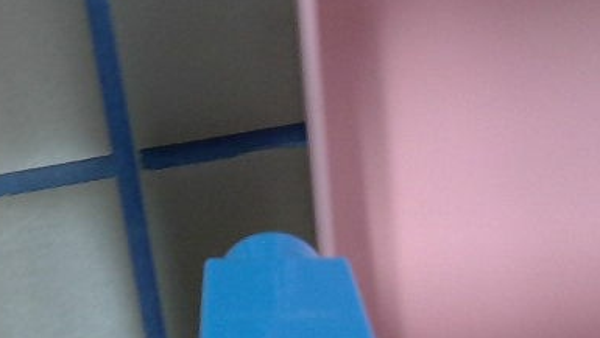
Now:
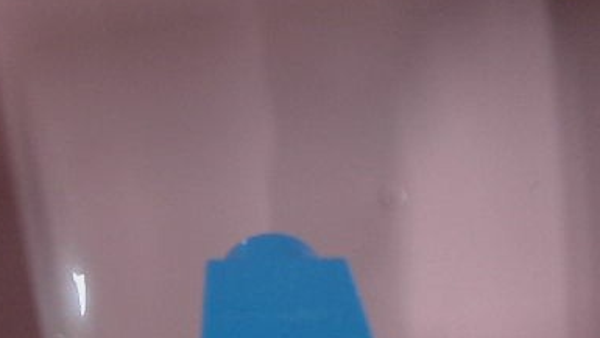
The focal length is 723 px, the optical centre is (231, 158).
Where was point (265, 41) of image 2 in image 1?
out of view
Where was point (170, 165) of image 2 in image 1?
[478, 87]
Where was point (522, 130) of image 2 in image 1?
out of view
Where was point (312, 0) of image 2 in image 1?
out of view
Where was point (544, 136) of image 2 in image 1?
out of view
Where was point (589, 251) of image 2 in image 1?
out of view
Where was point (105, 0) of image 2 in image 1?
out of view
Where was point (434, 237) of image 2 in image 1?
out of view
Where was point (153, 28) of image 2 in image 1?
out of view
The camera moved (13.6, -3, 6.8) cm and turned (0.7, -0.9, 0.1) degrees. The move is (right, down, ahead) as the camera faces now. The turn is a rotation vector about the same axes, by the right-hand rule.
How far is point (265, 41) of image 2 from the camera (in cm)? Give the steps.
Same point in image 1: out of view, so can't triangulate
Depth by eye ≈ 24.5 cm
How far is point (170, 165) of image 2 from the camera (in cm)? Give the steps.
Same point in image 1: (478, 87)
Lens distortion: small
With the camera's turn undone = (478, 87) rotated by (-0.7, 0.9, -0.1) degrees = (490, 95)
Disparity in x = 490 − 170 = 320 px
Pixels from centre = 490 − 231 = 259 px
Depth = (focal length × move right − pixels from centre × move ahead) ÷ disparity = (723 × 13.6 − 259 × 6.8) ÷ 320 = (9832.8 − 1761.2) ÷ 320 = 8071.6 ÷ 320 = 25.2 cm
